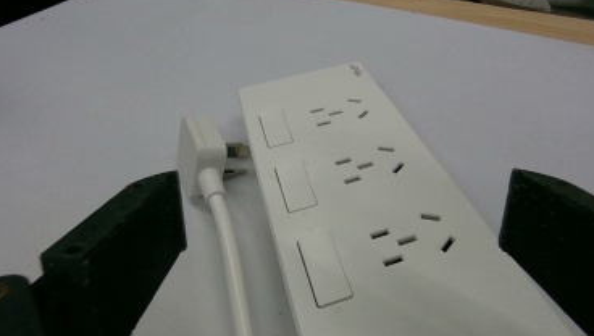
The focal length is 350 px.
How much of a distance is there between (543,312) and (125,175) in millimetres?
219

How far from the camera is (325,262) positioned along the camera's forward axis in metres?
0.14

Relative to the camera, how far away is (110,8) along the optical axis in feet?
1.36

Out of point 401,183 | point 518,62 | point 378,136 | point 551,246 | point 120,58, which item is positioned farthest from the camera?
point 120,58

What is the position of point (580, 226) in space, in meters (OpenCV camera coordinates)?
(0.059, 0.012, 0.070)

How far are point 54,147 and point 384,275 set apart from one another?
0.23 m

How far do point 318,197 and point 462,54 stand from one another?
0.646ft

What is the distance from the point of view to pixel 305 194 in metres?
0.16

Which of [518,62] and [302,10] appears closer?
[518,62]

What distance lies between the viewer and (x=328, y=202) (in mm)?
156

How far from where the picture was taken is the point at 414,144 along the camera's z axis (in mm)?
175

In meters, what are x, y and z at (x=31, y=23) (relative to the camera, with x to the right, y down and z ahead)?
(-0.303, -0.166, 0.407)

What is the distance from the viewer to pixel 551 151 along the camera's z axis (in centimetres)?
19.5

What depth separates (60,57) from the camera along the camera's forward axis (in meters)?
0.34

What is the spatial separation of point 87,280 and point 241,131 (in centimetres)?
17.9

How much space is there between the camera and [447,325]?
0.382ft

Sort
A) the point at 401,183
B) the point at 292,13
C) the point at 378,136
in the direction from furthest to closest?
the point at 292,13, the point at 378,136, the point at 401,183

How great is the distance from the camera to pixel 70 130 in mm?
257

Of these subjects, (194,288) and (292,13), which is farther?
(292,13)

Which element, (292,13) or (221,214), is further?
(292,13)

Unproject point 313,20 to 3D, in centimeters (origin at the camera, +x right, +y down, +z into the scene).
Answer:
(1.7, -14.5, 34.0)

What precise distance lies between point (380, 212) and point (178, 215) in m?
0.09

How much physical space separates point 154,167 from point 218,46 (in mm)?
152
